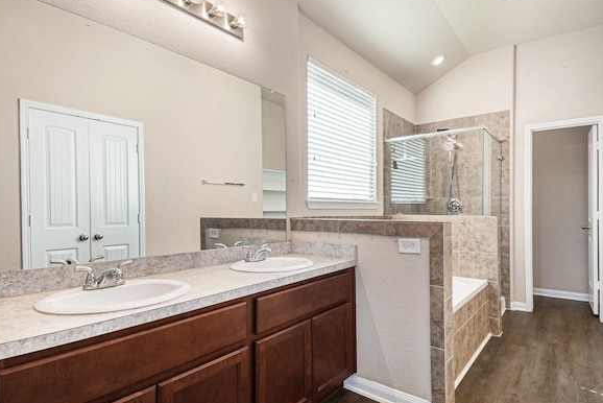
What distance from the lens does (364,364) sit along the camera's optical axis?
2.16m

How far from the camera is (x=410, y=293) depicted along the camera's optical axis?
6.42 feet

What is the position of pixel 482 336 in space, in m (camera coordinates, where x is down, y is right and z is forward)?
(1.17, 1.57, 2.89)

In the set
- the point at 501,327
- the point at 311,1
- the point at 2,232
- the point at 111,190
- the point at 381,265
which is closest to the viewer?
the point at 2,232

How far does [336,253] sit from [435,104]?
3.04m

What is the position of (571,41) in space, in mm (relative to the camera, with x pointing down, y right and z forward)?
(-1702, 2871, 3600)

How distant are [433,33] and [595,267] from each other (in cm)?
296

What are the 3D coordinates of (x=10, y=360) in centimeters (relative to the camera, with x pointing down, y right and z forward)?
(42, -77, 90)

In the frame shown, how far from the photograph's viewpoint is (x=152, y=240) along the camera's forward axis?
1755mm

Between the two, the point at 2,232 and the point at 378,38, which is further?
the point at 378,38

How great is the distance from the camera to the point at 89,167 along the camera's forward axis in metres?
1.52

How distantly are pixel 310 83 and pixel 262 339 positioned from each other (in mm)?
2101

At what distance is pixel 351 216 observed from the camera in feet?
10.7

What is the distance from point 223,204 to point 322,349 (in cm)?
106

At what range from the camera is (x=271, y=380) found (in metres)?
1.62

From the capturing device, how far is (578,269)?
4221 millimetres

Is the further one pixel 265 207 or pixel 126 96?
pixel 265 207

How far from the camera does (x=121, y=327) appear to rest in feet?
3.59

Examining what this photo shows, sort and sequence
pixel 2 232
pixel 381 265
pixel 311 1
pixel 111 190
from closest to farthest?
pixel 2 232 < pixel 111 190 < pixel 381 265 < pixel 311 1

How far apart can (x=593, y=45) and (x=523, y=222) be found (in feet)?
6.36

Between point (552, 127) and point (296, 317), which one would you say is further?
point (552, 127)

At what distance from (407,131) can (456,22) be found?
51.7 inches

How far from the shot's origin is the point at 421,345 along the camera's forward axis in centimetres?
191
